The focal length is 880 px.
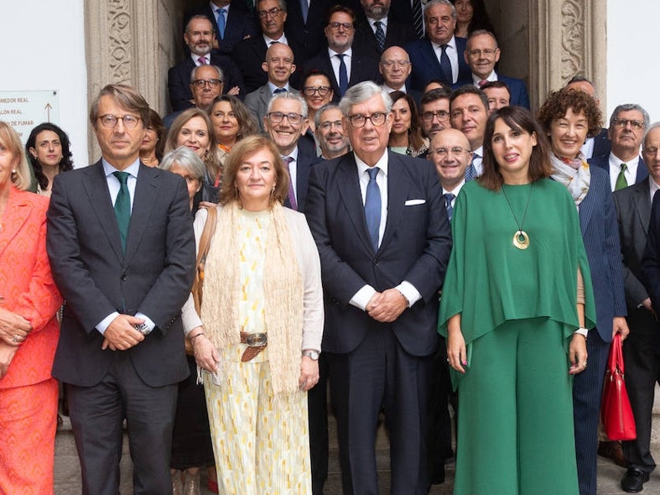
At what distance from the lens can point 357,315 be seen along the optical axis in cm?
398

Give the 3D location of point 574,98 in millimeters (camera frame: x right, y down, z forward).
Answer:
(1227, -745, 4523)

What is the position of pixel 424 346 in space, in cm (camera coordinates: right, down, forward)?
(43, 45, 402)

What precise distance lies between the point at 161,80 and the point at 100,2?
0.76 meters

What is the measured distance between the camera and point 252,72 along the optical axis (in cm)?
676

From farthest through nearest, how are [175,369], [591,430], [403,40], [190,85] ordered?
[403,40], [190,85], [591,430], [175,369]

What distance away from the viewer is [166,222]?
3.52 m

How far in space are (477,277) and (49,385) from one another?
1883mm

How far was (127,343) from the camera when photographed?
3.32m

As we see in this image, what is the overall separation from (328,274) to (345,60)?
310cm

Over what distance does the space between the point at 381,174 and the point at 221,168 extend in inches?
43.1

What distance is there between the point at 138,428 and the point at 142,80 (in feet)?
11.4

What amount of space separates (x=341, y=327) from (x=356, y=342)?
0.10 metres

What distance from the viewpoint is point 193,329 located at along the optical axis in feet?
12.1

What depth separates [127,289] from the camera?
3.42 meters

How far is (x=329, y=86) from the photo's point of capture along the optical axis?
5815 mm

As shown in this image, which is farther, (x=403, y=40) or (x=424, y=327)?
(x=403, y=40)

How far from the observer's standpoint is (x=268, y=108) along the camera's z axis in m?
5.24

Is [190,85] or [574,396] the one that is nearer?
[574,396]

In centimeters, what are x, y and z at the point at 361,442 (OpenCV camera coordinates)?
(14, 89, 402)

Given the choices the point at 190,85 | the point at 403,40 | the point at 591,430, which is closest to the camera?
the point at 591,430

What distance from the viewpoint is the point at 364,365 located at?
4.00 meters

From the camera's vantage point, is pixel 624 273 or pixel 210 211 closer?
pixel 210 211
